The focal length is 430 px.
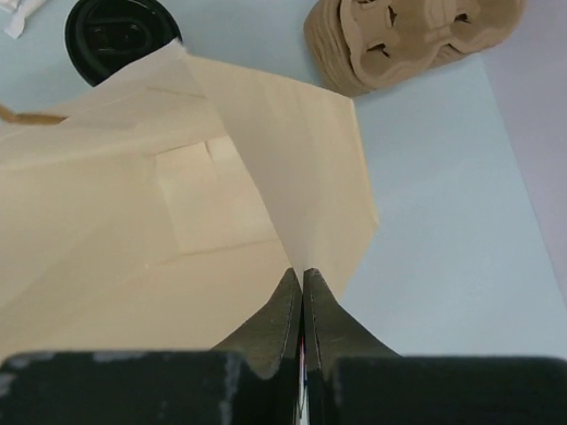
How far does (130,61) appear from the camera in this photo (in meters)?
0.346

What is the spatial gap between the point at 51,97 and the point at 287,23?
0.849ft

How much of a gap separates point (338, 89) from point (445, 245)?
25.3 cm

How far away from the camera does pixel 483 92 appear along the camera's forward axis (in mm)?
571

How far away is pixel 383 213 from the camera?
1.720ft

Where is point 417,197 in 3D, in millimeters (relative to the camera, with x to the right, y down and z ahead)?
(171, -19, 539)

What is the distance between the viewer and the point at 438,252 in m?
0.548

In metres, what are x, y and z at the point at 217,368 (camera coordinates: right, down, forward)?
(-0.005, 0.012, 0.033)

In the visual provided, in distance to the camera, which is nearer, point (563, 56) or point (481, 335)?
point (563, 56)

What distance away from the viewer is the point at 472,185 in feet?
1.853

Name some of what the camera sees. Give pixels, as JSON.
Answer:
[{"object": "paper bag", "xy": [226, 179]}]

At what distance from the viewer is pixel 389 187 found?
52.7cm

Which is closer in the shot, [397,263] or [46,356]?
[46,356]

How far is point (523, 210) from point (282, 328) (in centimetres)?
61.0

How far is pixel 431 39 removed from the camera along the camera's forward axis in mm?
417

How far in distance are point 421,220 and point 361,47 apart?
243 mm

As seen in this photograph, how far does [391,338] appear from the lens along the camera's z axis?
1.727 feet

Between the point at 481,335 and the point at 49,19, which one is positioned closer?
the point at 49,19
